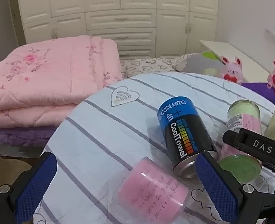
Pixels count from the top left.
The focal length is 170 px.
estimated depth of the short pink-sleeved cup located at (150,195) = 15 cm
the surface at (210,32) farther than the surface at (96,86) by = 101 cm
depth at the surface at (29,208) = 6 cm
